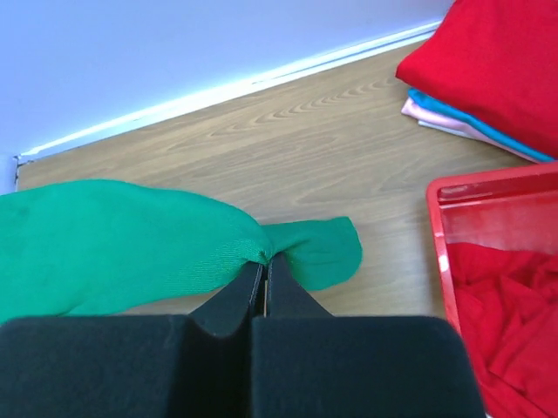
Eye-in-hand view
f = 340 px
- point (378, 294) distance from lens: 49.8 centimetres
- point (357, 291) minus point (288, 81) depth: -12.5 centimetres
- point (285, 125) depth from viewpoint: 61.1 centimetres
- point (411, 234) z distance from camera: 50.4 centimetres
